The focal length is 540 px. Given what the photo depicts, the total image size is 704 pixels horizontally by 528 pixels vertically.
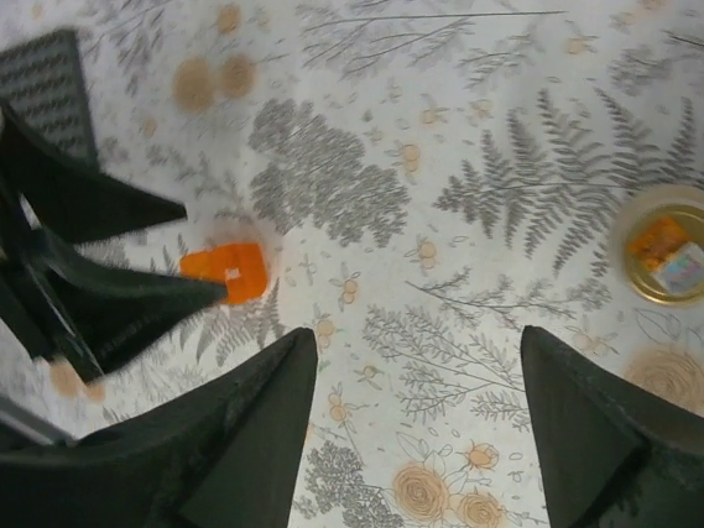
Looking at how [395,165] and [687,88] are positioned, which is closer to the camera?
[687,88]

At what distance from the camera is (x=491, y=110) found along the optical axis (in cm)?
29.6

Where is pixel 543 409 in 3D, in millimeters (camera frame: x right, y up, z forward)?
(44, -34, 119)

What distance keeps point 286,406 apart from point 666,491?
0.08 meters

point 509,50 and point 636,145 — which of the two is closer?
point 636,145

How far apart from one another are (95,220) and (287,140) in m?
0.13

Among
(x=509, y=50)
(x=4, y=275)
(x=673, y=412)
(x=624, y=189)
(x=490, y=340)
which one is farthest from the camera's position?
(x=490, y=340)

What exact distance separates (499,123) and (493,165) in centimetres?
2.4

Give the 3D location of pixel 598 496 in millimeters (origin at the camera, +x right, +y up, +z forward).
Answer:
(40, -38, 82)

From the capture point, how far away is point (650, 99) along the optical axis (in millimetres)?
255

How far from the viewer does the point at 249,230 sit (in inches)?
15.54

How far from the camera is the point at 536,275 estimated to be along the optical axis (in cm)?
29.6

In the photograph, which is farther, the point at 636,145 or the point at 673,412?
the point at 636,145

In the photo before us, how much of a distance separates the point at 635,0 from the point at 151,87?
337 mm

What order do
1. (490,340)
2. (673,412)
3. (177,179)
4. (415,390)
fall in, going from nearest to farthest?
(673,412) → (490,340) → (415,390) → (177,179)

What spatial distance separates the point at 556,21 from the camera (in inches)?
10.74

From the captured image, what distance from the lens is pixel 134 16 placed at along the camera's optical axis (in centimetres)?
42.2

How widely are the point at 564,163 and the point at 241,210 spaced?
22.6 cm

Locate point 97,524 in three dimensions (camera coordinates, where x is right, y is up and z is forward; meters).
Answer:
(-0.026, -0.027, 0.058)

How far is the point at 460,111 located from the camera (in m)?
0.31

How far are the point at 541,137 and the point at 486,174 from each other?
37 mm

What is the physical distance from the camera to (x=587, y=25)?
0.27 m

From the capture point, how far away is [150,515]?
0.06 metres
